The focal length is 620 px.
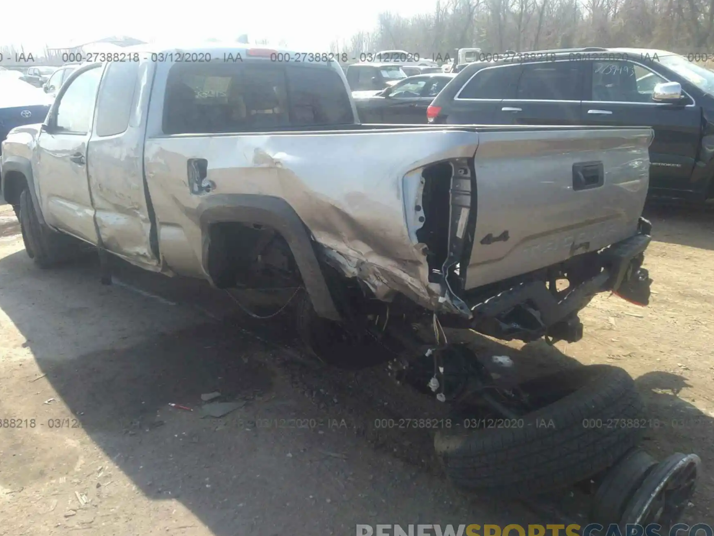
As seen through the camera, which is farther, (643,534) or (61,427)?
(61,427)

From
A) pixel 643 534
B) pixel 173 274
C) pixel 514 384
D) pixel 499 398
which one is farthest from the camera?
pixel 173 274

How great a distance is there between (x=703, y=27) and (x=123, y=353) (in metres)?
34.2

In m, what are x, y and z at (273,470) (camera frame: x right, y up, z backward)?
(-0.40, -0.96, -2.97)

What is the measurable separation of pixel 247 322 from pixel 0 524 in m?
2.23

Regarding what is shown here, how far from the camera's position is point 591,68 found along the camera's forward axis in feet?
23.5

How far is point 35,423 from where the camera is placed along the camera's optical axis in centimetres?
342

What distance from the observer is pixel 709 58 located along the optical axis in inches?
918

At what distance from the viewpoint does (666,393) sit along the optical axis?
3.53 metres

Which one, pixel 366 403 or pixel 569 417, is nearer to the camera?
pixel 569 417

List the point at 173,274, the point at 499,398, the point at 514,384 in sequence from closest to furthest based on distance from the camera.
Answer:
1. the point at 499,398
2. the point at 514,384
3. the point at 173,274

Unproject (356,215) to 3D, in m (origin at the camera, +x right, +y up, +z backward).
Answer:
(0.00, 0.21, -2.52)

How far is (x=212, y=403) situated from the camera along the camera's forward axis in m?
3.57

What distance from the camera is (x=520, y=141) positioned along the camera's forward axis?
252 cm

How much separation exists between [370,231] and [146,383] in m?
2.05

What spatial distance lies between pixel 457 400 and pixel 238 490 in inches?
42.3

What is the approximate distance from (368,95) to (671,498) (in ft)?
40.7

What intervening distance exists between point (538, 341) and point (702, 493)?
5.21 ft

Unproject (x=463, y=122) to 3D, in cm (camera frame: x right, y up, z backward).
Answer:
(135, 184, -793)

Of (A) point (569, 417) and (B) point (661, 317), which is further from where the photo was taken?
(B) point (661, 317)

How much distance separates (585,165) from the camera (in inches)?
115

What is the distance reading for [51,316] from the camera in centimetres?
485

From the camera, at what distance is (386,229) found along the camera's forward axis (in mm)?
2410
